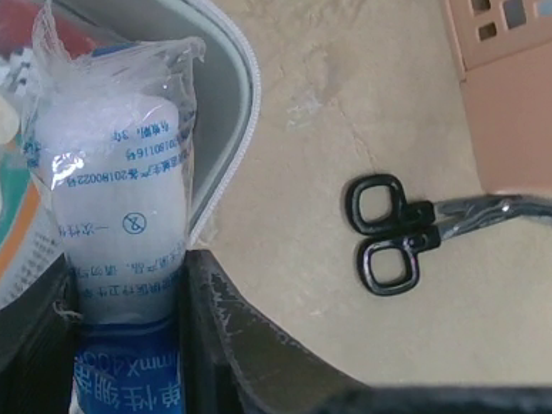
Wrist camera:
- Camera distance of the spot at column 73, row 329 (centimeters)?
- It's roughly 11 cm from the lens.
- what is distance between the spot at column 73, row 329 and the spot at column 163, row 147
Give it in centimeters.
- approx 4 cm
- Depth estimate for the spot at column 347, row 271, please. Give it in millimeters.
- That's 333 mm.
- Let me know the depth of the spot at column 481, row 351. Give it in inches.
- 14 in from the camera.
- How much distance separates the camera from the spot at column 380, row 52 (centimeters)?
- That's 34 cm.
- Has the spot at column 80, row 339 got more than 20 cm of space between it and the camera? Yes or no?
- No
